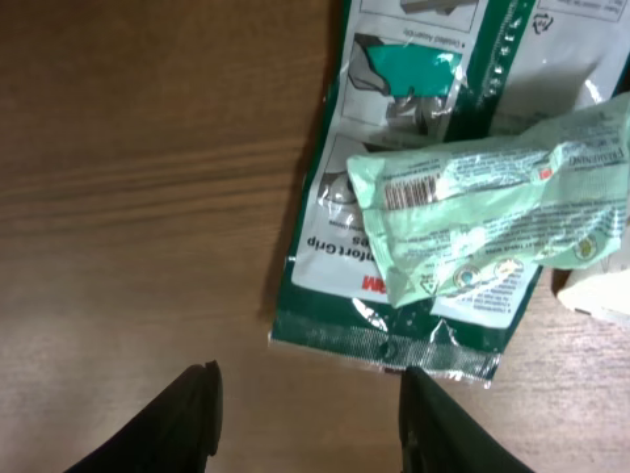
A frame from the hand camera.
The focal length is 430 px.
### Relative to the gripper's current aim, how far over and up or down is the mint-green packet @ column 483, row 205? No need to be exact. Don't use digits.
Right by three inches and up by zero inches

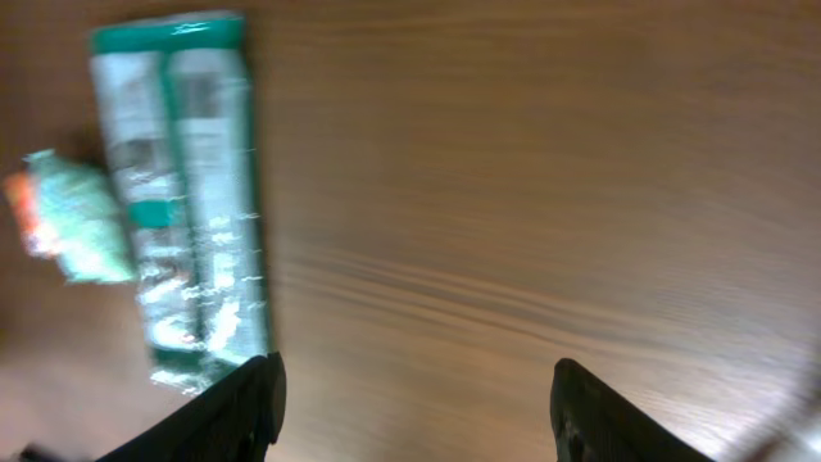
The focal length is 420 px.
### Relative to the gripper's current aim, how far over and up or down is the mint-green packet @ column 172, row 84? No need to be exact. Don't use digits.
Left by seven inches and up by two inches

